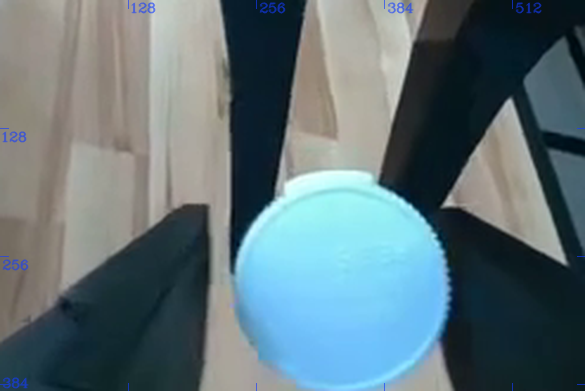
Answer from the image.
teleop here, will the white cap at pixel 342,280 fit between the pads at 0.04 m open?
yes
